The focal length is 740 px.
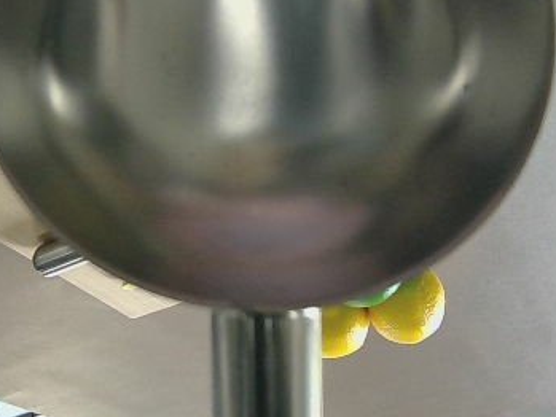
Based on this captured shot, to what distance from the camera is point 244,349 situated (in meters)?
0.09

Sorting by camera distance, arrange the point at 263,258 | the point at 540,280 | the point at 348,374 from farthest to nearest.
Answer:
the point at 348,374 > the point at 540,280 > the point at 263,258

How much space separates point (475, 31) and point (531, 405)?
3.535 feet

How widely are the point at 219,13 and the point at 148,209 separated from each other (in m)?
0.03

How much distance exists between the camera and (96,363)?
29.72 inches

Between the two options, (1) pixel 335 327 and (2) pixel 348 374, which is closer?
(1) pixel 335 327

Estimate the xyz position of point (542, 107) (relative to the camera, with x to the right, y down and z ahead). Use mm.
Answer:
(40, -16, 117)

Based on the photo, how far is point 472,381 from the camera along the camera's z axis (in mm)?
963

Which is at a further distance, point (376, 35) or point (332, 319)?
point (332, 319)

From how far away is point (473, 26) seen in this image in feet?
0.34

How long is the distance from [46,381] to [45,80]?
0.74 m

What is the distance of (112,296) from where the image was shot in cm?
59.2

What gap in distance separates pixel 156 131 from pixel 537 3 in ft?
0.20

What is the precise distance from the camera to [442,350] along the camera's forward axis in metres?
0.86

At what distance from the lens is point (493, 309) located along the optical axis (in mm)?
772

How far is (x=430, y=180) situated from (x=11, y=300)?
1.878ft

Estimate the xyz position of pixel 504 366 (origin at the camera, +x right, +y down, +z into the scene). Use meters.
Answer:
(0.270, 0.191, 0.931)

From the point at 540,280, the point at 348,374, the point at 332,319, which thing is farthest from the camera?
the point at 348,374

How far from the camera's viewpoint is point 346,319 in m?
0.63

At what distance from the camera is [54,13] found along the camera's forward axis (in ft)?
0.32

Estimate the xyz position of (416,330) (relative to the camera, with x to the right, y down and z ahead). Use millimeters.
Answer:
(112, 100, 624)
